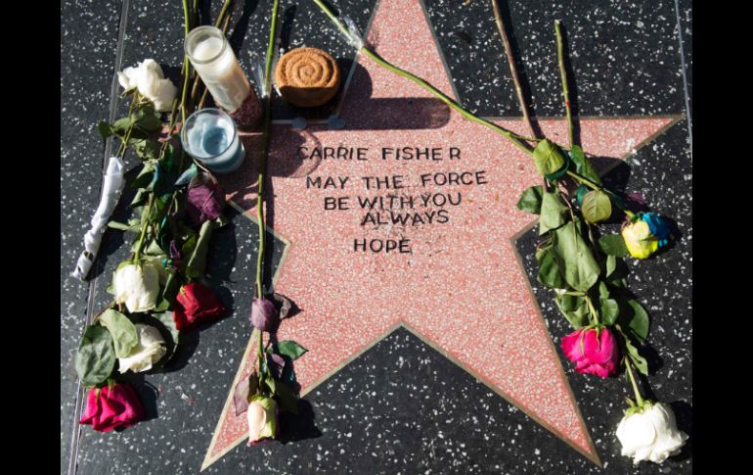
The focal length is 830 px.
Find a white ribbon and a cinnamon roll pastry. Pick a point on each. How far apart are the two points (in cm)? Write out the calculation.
White ribbon: pixel (101, 215), depth ≈ 124.3 cm
Cinnamon roll pastry: pixel (307, 76), depth ≈ 124.4 cm
Offset across the image ≈ 37.1 cm
Depth offset = 124.4 − 124.3 = 0.1 cm
Total distance = √(offset across the image² + depth offset²) = √(37.1² + 0.1²) = 37.1 cm
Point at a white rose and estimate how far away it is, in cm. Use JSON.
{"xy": [650, 434], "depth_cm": 113.0}
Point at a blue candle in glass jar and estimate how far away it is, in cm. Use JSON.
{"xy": [213, 140], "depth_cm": 121.0}
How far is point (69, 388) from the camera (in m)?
1.226
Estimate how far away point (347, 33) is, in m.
1.306
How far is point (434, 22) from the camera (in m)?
1.313
